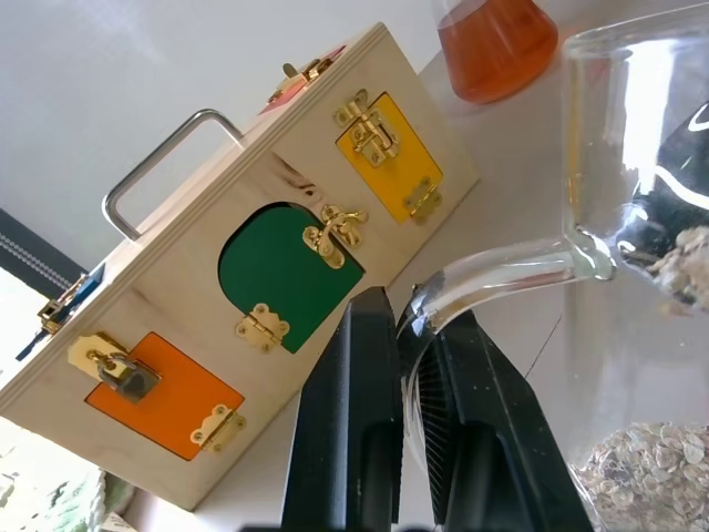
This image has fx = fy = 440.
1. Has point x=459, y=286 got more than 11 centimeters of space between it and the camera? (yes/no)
no
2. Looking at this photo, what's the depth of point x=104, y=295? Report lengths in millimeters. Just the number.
215
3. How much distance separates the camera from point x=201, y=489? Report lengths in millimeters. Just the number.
264
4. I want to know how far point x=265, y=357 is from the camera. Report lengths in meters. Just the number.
0.263
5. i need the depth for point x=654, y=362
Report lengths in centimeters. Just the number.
15.5
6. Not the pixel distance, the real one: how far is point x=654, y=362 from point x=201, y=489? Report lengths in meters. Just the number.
0.249
